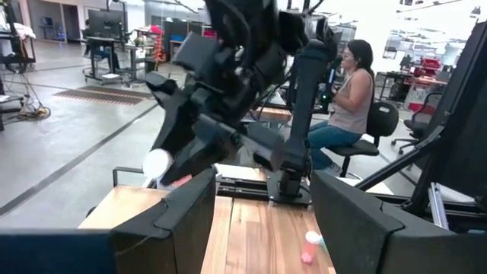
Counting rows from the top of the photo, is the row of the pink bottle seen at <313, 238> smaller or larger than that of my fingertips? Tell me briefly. The row number is larger for the pink bottle seen at <313, 238>.
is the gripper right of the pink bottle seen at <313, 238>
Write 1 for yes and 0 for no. 0
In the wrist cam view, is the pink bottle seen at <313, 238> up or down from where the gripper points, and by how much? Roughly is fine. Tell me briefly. Approximately 0.29m down.
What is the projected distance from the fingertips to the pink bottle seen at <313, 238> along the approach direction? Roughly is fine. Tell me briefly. That'd be 0.28m.
